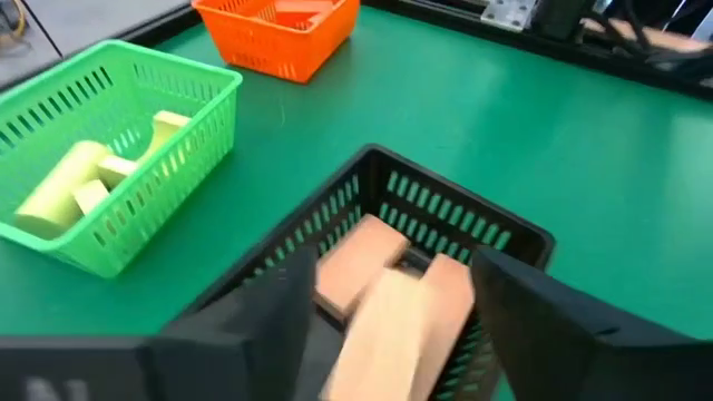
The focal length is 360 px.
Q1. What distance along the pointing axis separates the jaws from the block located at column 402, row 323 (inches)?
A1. 1.1in or so.

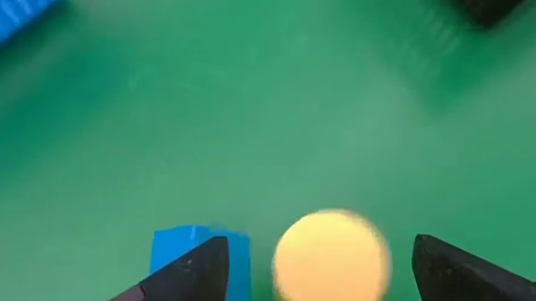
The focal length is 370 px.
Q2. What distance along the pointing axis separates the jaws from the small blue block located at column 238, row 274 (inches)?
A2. 1.0in or so.

